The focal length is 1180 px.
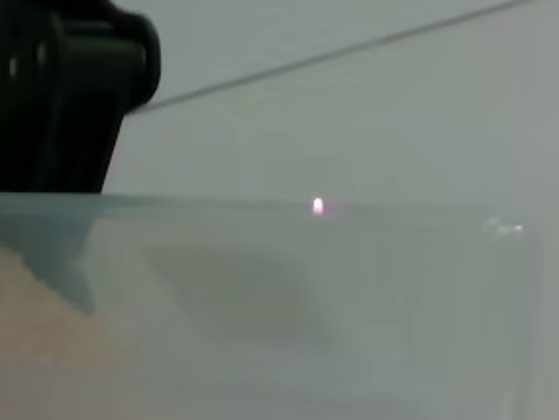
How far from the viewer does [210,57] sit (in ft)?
1.787

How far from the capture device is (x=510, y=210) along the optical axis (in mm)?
468

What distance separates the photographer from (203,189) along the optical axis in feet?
1.636

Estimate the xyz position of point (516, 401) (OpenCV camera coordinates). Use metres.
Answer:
(0.082, 0.066, 0.410)

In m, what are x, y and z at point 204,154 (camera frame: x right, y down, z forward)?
(-0.032, -0.024, 0.510)

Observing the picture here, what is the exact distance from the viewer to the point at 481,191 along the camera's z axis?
0.477m

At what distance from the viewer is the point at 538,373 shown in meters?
0.425

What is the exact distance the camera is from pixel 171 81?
1.769 feet

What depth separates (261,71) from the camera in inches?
21.05

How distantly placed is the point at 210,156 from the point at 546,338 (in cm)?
16.4

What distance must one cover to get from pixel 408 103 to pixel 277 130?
5.8 cm

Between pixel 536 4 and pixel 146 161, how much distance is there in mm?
188

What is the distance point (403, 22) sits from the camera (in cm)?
54.0

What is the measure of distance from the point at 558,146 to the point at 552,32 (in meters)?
0.064

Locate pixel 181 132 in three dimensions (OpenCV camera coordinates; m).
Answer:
(-0.043, -0.034, 0.520)

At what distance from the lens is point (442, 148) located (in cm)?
49.3
